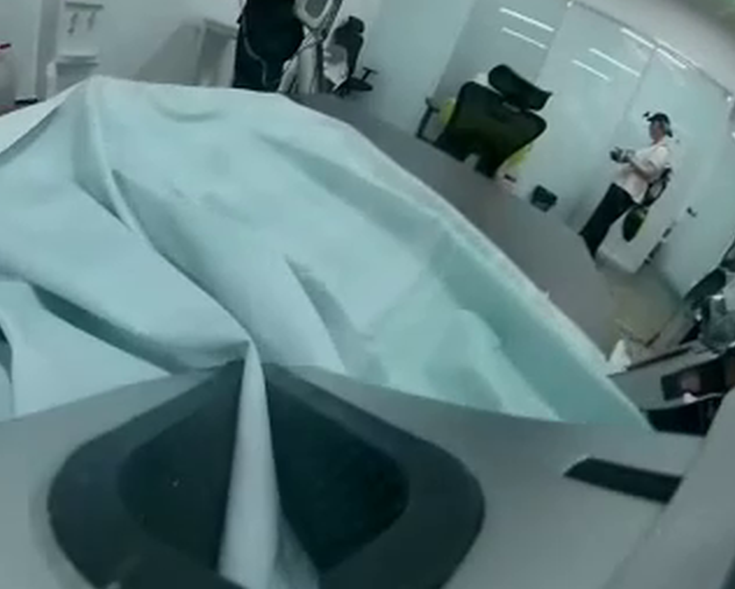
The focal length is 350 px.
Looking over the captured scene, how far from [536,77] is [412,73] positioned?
4.794 ft

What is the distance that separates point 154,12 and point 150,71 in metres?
0.442

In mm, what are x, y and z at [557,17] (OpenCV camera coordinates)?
(2357, -2790, 3152)

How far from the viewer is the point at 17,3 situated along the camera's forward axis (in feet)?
2.504

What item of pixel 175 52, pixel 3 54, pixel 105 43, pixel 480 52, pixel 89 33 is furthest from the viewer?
pixel 480 52

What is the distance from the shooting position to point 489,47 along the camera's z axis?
3531mm

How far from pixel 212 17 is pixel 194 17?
0.196m

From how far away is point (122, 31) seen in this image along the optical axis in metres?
1.422

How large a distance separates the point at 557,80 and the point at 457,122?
2.729m

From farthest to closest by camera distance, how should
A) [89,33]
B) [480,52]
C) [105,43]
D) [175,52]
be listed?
[480,52] → [175,52] → [105,43] → [89,33]

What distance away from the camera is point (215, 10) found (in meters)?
1.922

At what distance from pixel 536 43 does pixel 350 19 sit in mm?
2210

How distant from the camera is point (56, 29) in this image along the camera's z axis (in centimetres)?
93.2

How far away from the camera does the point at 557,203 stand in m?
4.125

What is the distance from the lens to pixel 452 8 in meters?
3.406

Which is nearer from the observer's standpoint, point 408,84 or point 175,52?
point 175,52

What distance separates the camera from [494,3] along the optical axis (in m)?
3.259

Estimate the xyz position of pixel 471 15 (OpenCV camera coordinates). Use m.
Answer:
(1.448, -3.077, 3.397)

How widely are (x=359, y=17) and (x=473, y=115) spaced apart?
3098 millimetres

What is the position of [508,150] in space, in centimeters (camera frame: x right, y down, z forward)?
(81.0, -73.9, 187.6)

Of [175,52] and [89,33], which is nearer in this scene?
[89,33]

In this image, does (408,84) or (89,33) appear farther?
(408,84)

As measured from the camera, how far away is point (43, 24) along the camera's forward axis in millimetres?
945
